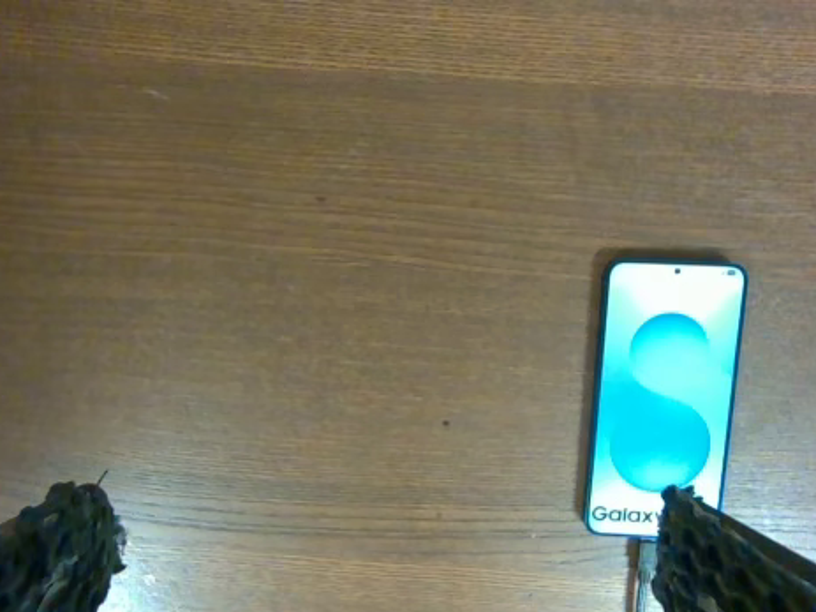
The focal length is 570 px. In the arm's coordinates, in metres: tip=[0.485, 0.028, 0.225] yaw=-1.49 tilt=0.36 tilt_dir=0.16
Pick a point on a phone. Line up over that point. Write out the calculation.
Phone: pixel (672, 307)
Going straight down, the gripper lands at: (409, 339)
Offset right in the image ≈ 0.144 m
Offset up in the image ≈ 0.020 m
Image right, in the arm's axes = (cos(yaw), sin(yaw)) = (cos(-1.49), sin(-1.49)) = (0.081, -0.997)
Image up, in the arm's axes = (-sin(yaw), cos(yaw)) = (0.997, 0.081)
Move = offset right × image right + offset up × image up = 0.144 × (0.081, -0.997) + 0.020 × (0.997, 0.081) = (0.032, -0.142) m
Goal = tip + move = (0.485, 0.028) + (0.032, -0.142) = (0.517, -0.114) m
Length of the move = √(0.032² + (-0.142)²) = 0.146 m
Lined up to begin with (within 0.02 m)? 0.146 ≥ 0.02, so no
